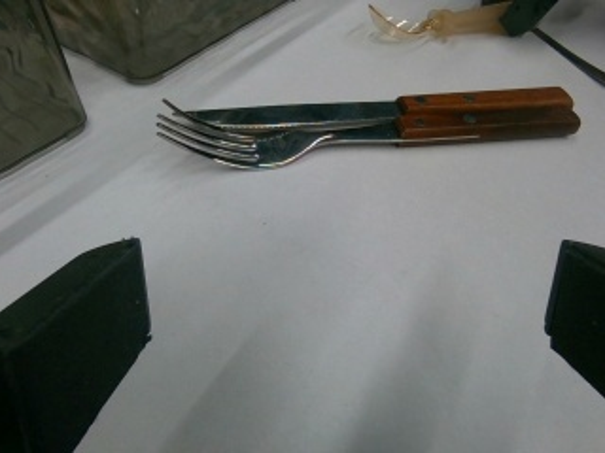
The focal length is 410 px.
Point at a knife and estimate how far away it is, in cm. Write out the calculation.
Location: (341, 116)
Edge pixels: (213, 123), (569, 98)
Size in the image = sqrt((569 - 213)^2 + (123 - 98)^2) = 357 px
Real size ≈ 18.0 cm
Depth = focal length * real size / size in the image = 410 * 18.0 / 357 = 20.7 cm
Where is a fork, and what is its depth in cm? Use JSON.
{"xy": [269, 150], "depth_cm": 18.1}
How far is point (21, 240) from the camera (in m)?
0.144
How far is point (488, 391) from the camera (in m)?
0.128
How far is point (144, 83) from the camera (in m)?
0.205
